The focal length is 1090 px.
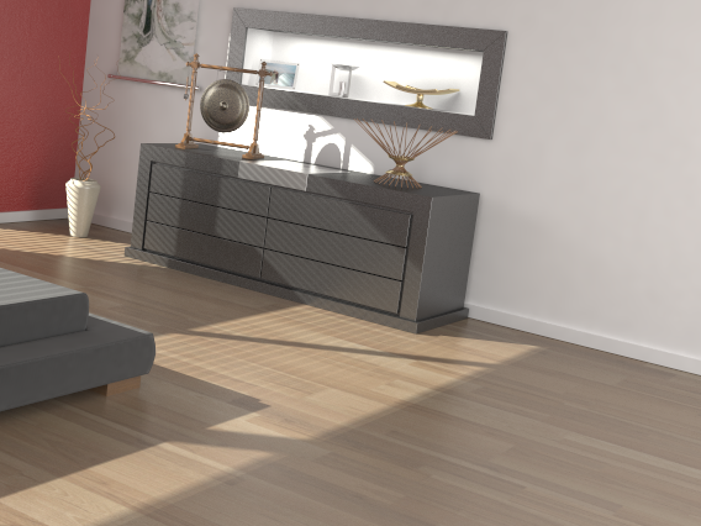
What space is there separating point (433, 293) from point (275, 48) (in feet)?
6.27

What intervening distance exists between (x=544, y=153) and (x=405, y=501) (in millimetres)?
2531

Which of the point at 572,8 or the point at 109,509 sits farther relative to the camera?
the point at 572,8

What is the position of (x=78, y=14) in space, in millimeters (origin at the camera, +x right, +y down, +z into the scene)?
(-1630, -1492, 6395)

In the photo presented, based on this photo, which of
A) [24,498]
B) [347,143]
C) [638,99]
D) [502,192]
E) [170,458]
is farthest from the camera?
[347,143]

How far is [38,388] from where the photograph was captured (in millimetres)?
3156

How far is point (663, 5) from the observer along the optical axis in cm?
478

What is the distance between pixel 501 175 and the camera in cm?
523

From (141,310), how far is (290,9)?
78.5 inches

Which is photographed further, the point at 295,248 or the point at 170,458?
the point at 295,248

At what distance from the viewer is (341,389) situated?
390 cm

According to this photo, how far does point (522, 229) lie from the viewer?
5.20 m

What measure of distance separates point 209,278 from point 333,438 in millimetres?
2204

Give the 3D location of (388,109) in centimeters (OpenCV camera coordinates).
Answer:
(19, -77, 548)

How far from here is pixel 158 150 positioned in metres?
5.56

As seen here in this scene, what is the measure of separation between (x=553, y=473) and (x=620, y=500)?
22 centimetres

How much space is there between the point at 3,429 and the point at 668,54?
322 cm

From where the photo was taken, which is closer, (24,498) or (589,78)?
(24,498)

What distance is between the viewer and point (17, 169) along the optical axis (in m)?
6.24

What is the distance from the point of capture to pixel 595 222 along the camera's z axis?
502cm

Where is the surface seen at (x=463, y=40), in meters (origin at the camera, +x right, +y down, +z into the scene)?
(0.54, -1.06, 5.24)

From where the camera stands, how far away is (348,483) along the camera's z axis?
305 centimetres

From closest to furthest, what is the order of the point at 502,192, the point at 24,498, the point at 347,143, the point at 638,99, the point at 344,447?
the point at 24,498
the point at 344,447
the point at 638,99
the point at 502,192
the point at 347,143
